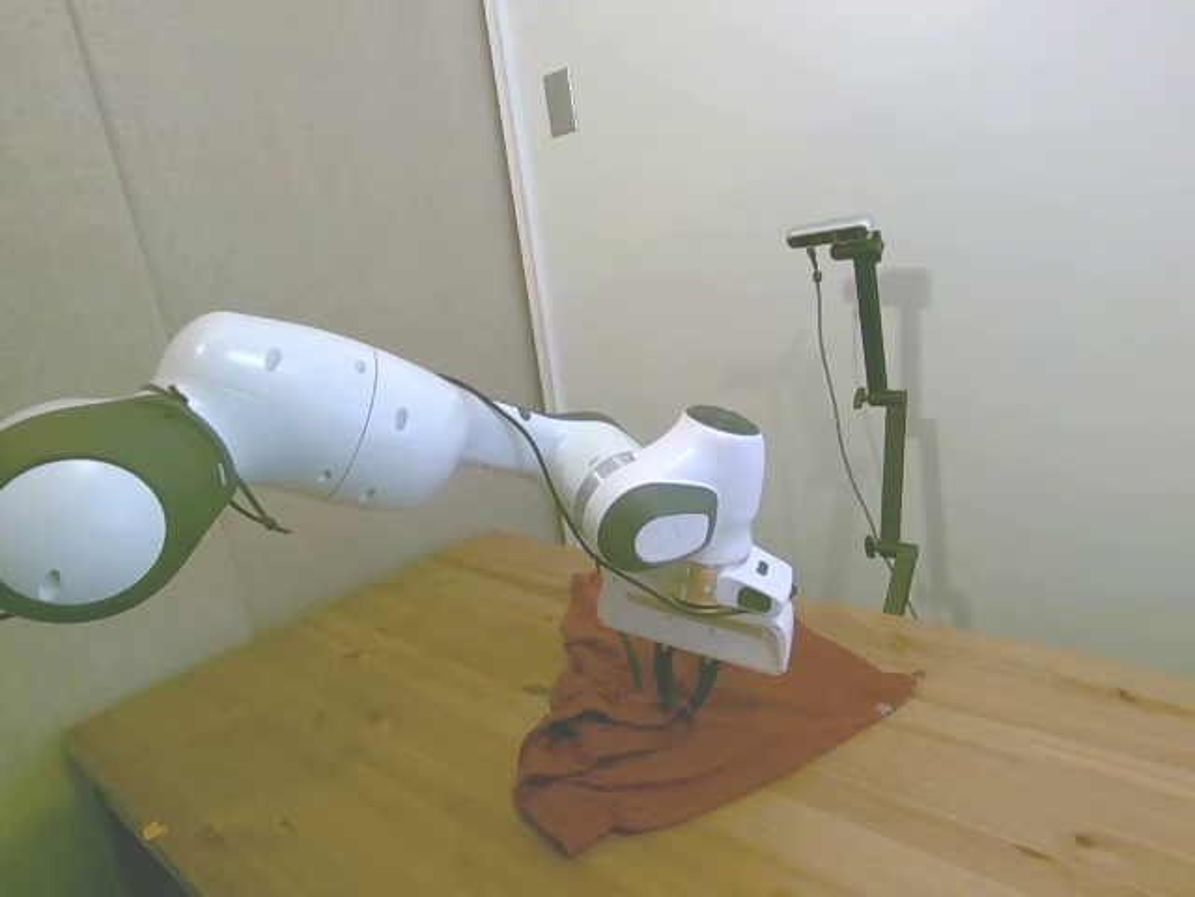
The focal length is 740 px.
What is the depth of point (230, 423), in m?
0.424
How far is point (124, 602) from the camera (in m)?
0.365
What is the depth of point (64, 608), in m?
0.349
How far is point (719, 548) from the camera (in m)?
0.665
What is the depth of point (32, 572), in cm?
33.5
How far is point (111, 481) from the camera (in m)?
0.347
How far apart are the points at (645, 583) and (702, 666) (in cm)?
10.8
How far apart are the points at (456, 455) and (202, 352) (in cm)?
16.8
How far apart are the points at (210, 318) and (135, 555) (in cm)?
15.2
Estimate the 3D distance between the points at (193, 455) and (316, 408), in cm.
7.7
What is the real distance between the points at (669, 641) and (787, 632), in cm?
12.3
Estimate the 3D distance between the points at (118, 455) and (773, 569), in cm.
54.2
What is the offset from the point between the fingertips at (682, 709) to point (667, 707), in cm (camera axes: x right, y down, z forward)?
-1.7, -0.5, -0.8
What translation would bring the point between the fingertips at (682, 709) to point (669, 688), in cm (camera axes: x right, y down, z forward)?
-1.6, -2.8, -1.9
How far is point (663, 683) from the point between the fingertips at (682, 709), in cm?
4.5
